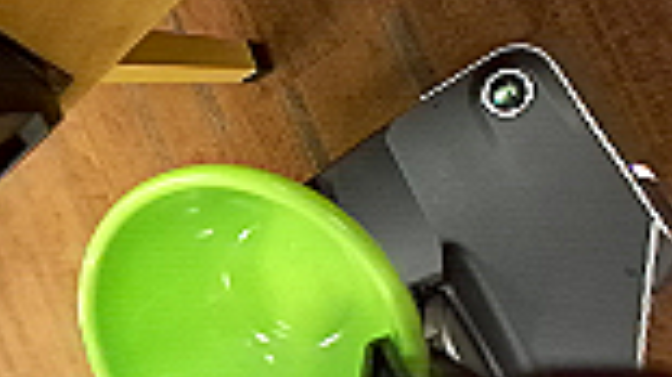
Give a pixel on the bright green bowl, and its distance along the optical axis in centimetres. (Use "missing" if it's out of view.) 240,283, 17.1 centimeters
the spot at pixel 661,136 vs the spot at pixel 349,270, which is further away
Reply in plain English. I think the spot at pixel 661,136.
